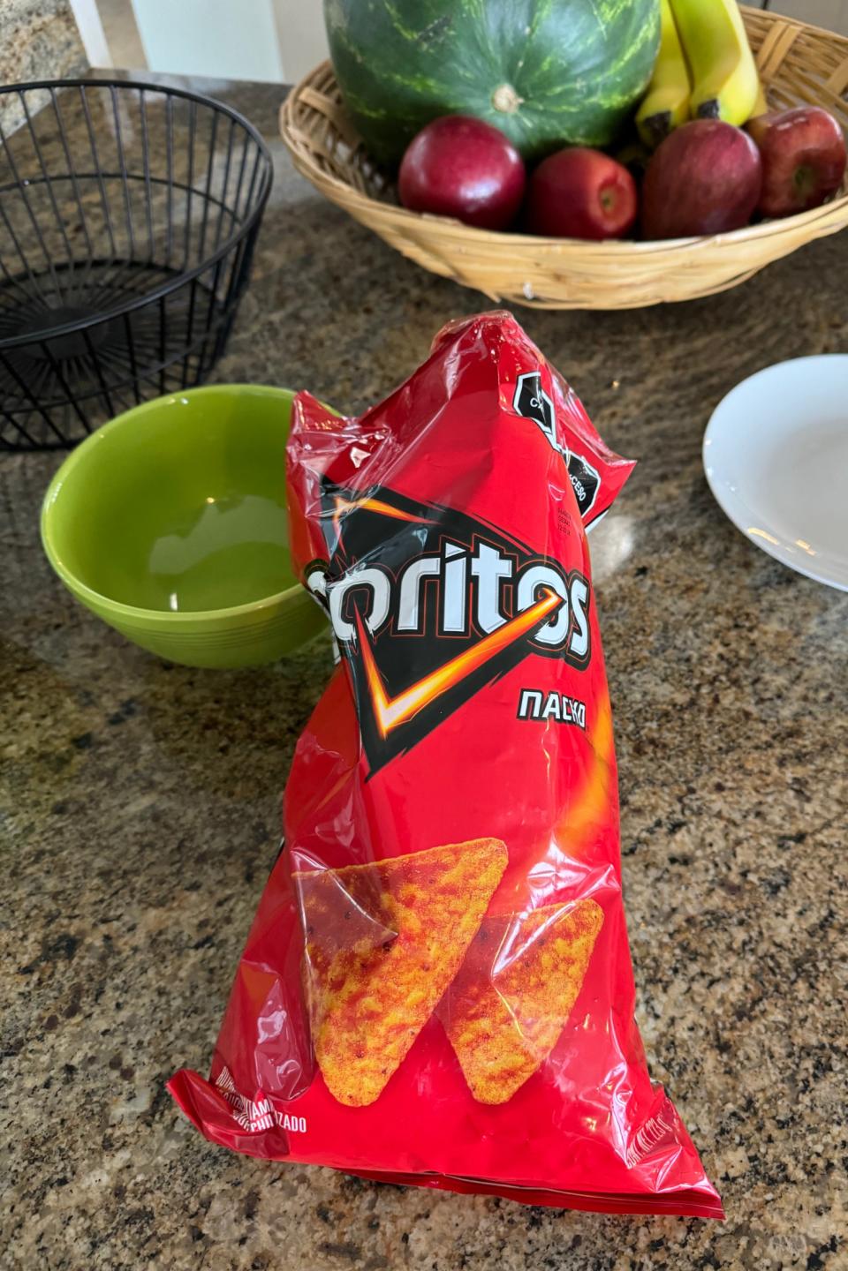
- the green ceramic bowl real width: 14 centimeters
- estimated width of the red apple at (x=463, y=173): 7 centimeters
